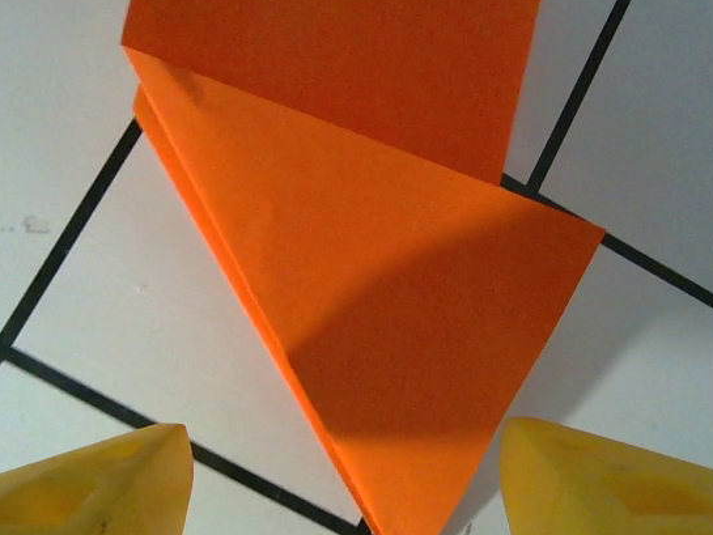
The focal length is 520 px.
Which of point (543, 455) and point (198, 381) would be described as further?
point (198, 381)

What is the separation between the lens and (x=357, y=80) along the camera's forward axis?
0.443ft

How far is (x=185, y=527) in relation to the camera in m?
0.124

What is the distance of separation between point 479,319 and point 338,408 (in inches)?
1.50

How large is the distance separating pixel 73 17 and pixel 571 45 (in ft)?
0.447

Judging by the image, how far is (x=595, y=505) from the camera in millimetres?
64

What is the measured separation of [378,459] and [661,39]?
0.144 m

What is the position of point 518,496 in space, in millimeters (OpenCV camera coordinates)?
(27, 38, 87)

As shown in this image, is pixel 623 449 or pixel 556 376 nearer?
pixel 623 449

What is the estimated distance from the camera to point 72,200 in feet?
0.411

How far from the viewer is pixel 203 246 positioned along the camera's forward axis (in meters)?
0.130

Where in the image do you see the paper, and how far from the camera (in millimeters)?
[385,294], 118 millimeters

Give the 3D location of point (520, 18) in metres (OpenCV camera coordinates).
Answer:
(0.046, -0.070, 0.146)

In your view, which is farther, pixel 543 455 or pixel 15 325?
pixel 15 325

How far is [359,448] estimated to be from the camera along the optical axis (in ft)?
0.398

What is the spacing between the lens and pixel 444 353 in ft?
0.392

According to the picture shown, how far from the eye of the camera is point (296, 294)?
116 millimetres

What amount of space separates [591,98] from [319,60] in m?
0.078
